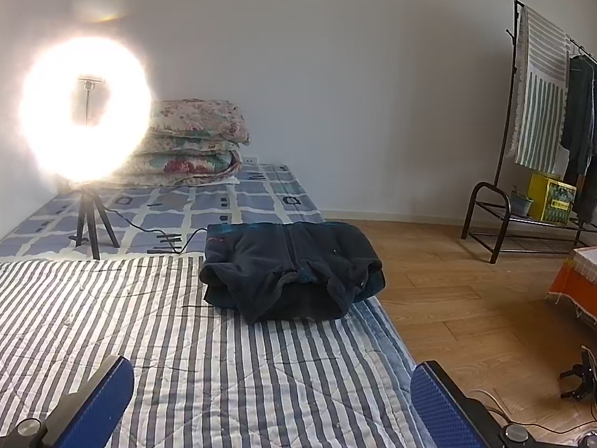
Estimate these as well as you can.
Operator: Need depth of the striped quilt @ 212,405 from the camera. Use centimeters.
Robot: 37.5 centimeters
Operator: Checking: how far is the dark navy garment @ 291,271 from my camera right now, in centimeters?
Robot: 54.7 centimeters
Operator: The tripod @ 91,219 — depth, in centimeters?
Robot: 68.2 centimeters
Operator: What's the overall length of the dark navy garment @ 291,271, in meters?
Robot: 0.308 meters
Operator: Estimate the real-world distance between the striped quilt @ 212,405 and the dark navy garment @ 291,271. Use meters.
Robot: 0.255 meters
